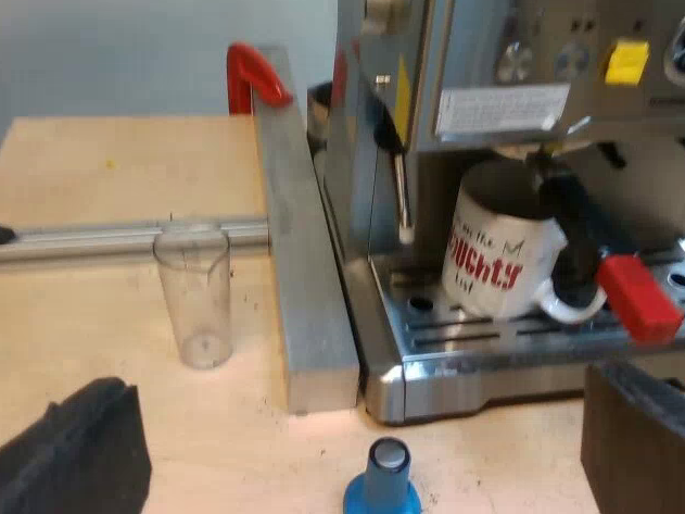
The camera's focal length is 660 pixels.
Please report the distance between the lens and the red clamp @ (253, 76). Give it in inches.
30.1 inches

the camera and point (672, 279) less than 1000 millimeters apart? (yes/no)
Yes

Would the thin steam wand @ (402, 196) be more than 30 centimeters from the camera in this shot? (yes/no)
Yes

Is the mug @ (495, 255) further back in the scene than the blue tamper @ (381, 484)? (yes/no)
Yes

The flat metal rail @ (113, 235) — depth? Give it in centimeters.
60.0 centimeters

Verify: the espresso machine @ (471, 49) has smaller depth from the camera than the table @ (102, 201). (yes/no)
Yes

